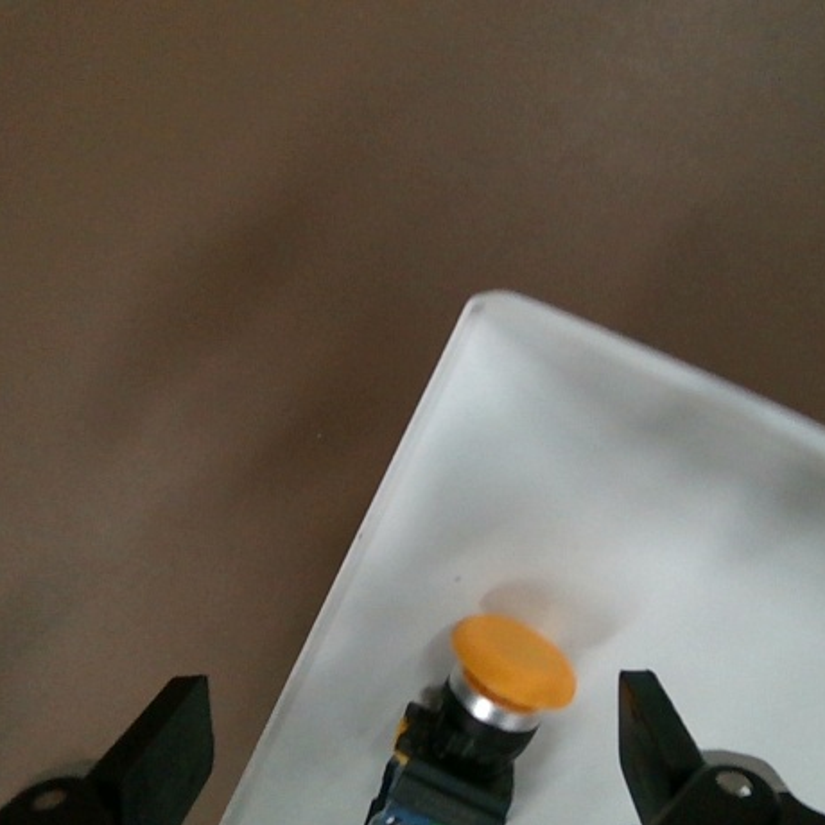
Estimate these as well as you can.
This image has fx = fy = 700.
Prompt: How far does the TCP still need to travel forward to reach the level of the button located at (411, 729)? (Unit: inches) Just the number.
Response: 2.9

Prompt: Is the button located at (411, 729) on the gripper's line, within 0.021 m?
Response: no

